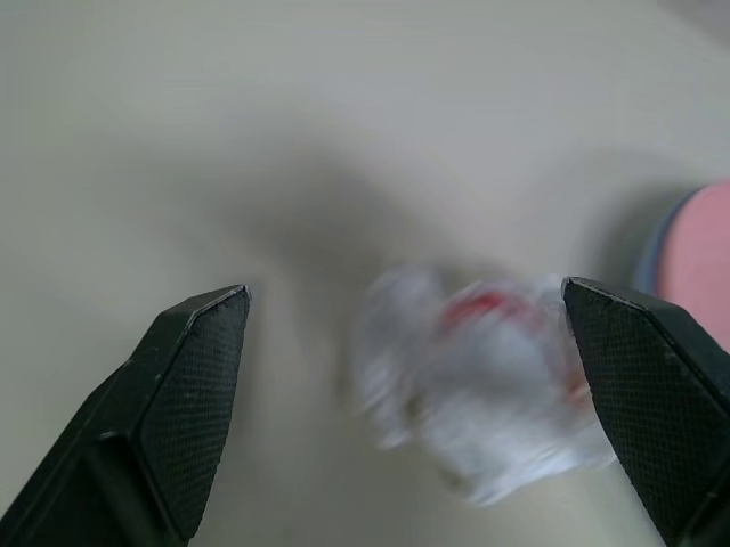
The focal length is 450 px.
How far back from the lens is the point at 682,368 in inches? Tell me briefly.
Answer:
It's about 2.5 inches away.
Along the viewing direction, how far away is the point at 335,411 in inches? Tell me briefly.
Answer:
4.6 inches or so.
Report the point-to-point distance between the point at 250,269 and the point at 485,392. Give it in inches. Tell me briefly.
Answer:
It's about 2.8 inches.
What depth does the camera see the point at 236,350 at in inches? Tell me briefly.
Answer:
Roughly 3.6 inches.
Which is nearer to the camera, would you say: the point at 485,392 or the point at 250,269? Tell me briefly.
Answer:
The point at 485,392 is closer to the camera.
